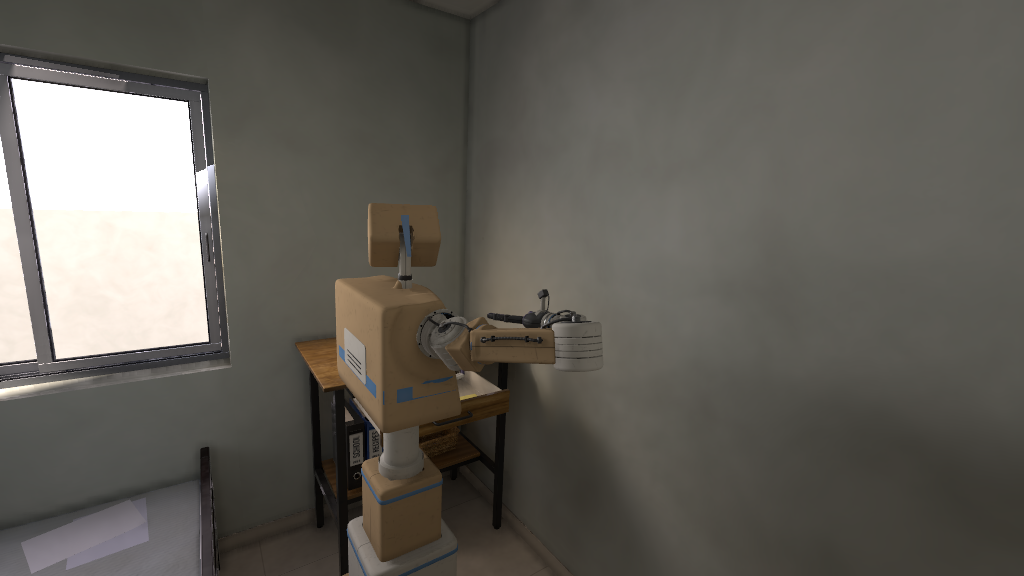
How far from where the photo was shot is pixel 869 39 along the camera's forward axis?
0.964 meters

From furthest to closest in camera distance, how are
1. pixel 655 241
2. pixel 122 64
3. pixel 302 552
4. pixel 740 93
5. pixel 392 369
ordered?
1. pixel 302 552
2. pixel 122 64
3. pixel 655 241
4. pixel 740 93
5. pixel 392 369

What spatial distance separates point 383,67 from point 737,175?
5.530 feet

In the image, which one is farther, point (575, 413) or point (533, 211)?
point (533, 211)

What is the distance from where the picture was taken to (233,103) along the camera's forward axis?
1.792 meters

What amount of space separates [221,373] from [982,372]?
2454 millimetres

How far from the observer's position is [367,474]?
123.9 centimetres

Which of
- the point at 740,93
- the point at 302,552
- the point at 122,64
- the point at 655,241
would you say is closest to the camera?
the point at 740,93

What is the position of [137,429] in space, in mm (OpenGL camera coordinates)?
(-1531, -579, -1801)

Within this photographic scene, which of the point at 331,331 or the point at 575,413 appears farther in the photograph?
the point at 331,331

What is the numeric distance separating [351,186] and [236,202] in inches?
19.03

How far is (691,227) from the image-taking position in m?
1.347

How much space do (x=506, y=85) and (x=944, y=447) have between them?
6.452 feet

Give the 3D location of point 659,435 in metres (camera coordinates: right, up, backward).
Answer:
(0.502, -0.502, -1.500)

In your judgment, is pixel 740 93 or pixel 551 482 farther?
pixel 551 482

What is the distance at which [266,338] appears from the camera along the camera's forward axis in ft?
6.611

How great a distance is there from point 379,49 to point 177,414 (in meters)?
1.852

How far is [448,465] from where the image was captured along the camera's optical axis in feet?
7.375

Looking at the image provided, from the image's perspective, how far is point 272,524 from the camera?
217.0cm

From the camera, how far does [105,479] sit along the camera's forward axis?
5.808ft

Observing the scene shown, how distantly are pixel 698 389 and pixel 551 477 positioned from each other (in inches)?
36.90

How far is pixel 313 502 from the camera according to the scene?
227.7 centimetres

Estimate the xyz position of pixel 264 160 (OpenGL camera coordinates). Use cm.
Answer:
(-106.1, 54.6, -188.8)
